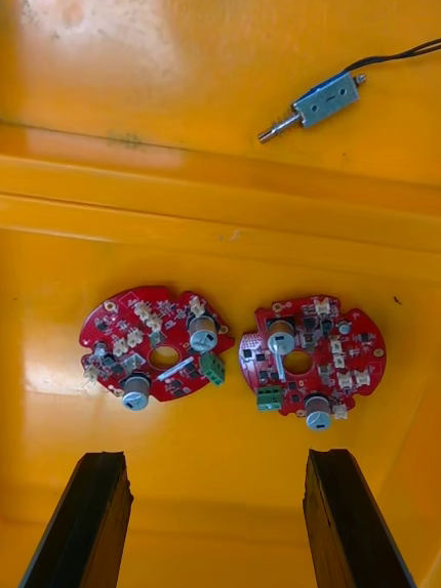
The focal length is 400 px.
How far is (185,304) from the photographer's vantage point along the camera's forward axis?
238 mm

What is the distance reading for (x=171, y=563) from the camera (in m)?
0.331

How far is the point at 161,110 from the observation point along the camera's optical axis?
203mm

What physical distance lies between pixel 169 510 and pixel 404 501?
180 millimetres

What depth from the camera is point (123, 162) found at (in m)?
0.173

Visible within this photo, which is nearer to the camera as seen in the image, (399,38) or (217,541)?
(399,38)

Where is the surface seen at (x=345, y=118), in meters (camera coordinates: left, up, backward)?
(-0.065, 0.092, -0.206)

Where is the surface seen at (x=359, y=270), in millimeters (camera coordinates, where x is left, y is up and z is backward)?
(-60, 10, -174)

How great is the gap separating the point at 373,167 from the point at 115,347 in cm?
18.1

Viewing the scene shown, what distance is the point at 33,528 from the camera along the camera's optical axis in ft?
1.095

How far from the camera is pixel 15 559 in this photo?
12.35 inches

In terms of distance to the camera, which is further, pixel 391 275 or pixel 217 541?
pixel 217 541

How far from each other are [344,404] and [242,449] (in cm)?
8.5

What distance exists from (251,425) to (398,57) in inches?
9.57

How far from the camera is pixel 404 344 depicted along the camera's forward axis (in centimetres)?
26.7

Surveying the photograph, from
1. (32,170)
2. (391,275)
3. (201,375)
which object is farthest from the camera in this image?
(201,375)

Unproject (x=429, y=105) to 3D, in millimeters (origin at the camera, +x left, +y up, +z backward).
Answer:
(-109, 99, -203)

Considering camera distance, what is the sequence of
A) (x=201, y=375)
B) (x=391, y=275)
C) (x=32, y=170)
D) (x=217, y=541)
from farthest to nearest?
1. (x=217, y=541)
2. (x=201, y=375)
3. (x=391, y=275)
4. (x=32, y=170)

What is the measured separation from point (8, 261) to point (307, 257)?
17.6 centimetres

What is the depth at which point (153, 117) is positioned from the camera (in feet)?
0.671

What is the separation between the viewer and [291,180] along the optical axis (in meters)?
0.191

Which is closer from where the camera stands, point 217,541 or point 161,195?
point 161,195

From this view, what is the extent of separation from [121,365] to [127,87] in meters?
0.162
